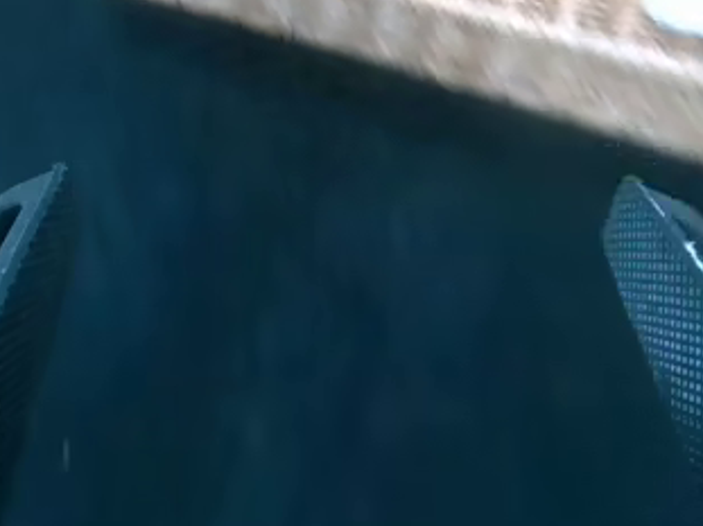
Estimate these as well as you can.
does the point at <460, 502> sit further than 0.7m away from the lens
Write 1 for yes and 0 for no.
0
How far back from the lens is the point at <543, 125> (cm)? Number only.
35.4
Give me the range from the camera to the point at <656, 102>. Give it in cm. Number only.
31.6
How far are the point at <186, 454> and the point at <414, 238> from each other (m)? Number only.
0.142
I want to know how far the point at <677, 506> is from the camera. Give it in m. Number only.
0.317
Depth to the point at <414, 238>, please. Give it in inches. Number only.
13.5
